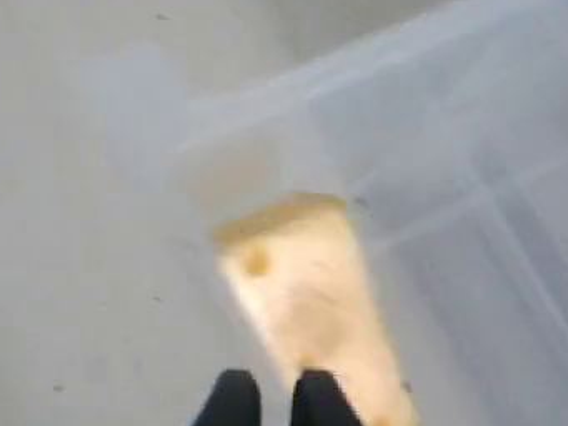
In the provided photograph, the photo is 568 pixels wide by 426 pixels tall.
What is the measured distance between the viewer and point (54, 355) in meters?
0.31

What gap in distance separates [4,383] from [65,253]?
0.06m

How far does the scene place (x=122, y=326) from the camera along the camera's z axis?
1.053 feet

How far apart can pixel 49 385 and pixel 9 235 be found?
2.39 inches

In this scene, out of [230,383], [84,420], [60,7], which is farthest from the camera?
[60,7]

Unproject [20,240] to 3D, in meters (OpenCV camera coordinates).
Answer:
(-0.102, 0.011, 0.321)

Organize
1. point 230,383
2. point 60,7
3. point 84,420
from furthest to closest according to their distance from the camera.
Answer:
point 60,7 → point 84,420 → point 230,383

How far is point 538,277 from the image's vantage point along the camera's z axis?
0.36 metres

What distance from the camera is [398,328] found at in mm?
365

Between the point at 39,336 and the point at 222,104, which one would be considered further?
the point at 222,104

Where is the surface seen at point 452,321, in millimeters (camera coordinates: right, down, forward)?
(77, 50, 378)

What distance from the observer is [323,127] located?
397mm

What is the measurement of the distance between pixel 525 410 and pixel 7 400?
0.22m

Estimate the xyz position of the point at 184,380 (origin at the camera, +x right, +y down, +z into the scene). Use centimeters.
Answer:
(-3.9, 6.5, 32.1)

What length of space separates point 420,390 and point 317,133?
12.9 cm

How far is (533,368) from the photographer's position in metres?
0.37

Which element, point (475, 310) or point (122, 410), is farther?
point (475, 310)

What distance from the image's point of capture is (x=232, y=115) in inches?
14.99

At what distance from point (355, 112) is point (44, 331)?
0.18 metres

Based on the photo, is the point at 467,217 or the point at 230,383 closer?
the point at 230,383

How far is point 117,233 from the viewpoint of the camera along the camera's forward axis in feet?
1.10

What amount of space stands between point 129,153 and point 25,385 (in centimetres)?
10.7

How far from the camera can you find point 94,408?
0.30 metres
